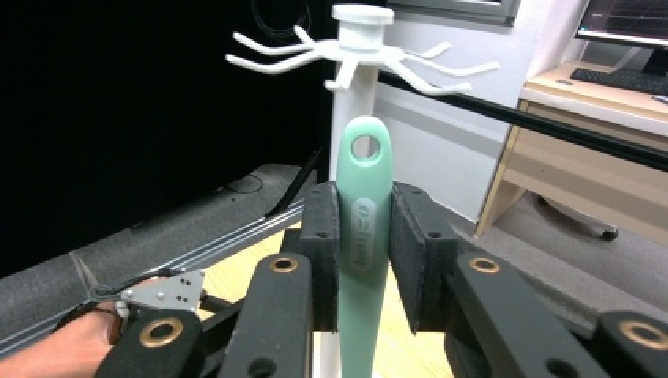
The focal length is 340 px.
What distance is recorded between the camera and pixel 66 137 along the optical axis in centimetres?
109.2

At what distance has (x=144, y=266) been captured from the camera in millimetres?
1356

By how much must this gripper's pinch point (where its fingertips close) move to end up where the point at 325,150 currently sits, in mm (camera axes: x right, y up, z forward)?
(-48, 192, 1553)

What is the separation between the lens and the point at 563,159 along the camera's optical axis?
1.264m

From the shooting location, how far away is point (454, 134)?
149.9cm

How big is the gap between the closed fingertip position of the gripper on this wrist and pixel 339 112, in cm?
6.1

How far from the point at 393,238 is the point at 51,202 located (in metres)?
1.435

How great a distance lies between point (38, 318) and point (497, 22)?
190.4cm

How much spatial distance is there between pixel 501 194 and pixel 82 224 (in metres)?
1.744

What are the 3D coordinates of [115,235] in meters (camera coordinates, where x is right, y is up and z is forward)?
(-0.950, -0.205, 1.486)

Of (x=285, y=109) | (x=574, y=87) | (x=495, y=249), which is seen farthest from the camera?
(x=285, y=109)

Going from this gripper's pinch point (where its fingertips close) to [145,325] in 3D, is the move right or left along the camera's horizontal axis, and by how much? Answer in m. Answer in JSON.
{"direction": "left", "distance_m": 0.040}

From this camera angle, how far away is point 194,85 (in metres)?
1.302

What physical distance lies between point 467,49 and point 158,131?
4.061 ft

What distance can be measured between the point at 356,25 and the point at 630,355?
5.16 inches

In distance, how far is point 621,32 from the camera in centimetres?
125.6

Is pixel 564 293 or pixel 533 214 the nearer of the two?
pixel 564 293

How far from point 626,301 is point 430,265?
1744 mm

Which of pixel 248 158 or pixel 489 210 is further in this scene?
pixel 248 158

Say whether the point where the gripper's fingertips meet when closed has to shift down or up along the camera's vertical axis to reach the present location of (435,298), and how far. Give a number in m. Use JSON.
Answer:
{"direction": "down", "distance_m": 0.019}

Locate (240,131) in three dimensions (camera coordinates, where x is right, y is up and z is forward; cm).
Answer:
(-42.5, 26.1, 156.4)

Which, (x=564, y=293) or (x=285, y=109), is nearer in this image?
(x=564, y=293)

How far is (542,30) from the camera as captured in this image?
115.2cm

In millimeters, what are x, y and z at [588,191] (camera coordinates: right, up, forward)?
(933, -10, 1244)

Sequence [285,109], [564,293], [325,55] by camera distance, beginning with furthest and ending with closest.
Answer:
[285,109], [564,293], [325,55]

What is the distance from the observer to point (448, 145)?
1.546 metres

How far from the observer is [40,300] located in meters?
1.214
